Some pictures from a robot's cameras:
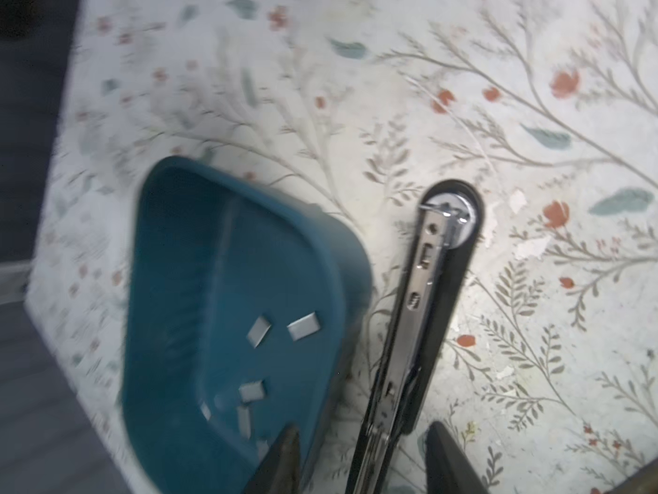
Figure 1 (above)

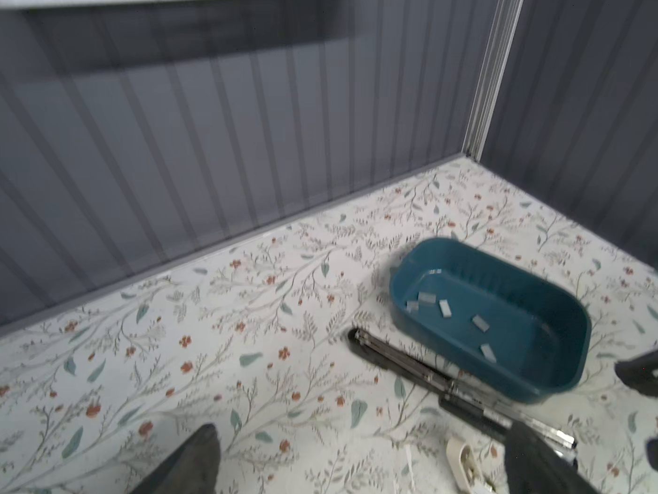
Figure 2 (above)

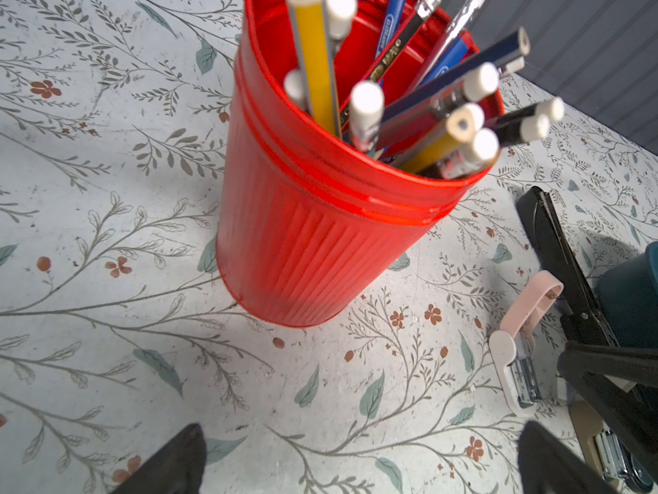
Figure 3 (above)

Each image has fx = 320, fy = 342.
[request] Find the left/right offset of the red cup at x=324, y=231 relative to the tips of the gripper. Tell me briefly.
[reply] Just about 1.2 cm to the left.
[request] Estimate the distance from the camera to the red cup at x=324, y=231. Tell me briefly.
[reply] Estimated at 11.3 cm.
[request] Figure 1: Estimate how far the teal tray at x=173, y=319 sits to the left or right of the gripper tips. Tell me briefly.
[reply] 15.0 cm to the left.
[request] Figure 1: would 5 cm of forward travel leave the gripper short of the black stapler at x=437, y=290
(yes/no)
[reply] yes
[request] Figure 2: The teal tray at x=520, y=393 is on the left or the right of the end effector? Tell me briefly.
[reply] Right.
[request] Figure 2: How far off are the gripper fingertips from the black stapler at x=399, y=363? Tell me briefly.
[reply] 31.8 cm.
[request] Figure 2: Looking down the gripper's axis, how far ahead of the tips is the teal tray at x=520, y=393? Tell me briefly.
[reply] 19.8 cm ahead.
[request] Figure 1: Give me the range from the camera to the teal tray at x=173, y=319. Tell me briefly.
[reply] 25.7 cm from the camera.
